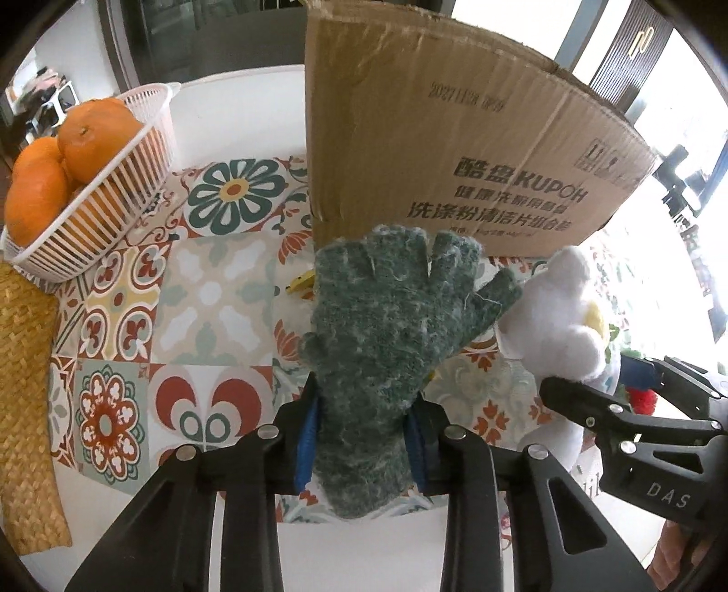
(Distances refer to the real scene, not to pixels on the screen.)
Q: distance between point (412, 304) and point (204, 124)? 34.5 centimetres
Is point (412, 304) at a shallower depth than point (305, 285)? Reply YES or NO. YES
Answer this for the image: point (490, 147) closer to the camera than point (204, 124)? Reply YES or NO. YES
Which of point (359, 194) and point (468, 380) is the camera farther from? point (468, 380)
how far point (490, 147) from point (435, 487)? 13.3 centimetres
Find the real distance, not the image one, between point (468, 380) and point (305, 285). 12.2 centimetres
